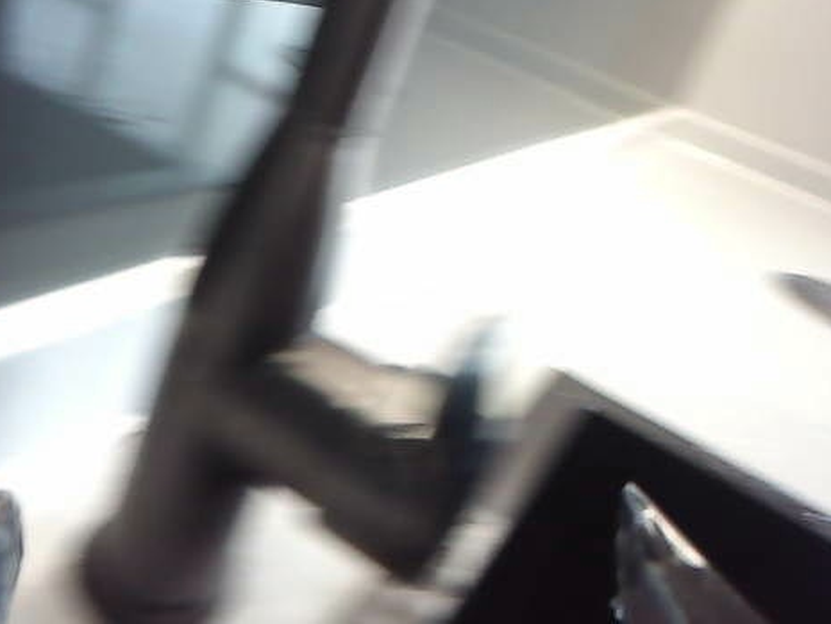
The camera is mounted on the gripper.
What forward advance puts the fingertips level with the lever near [363, 437] in inches? Number only.
2.6
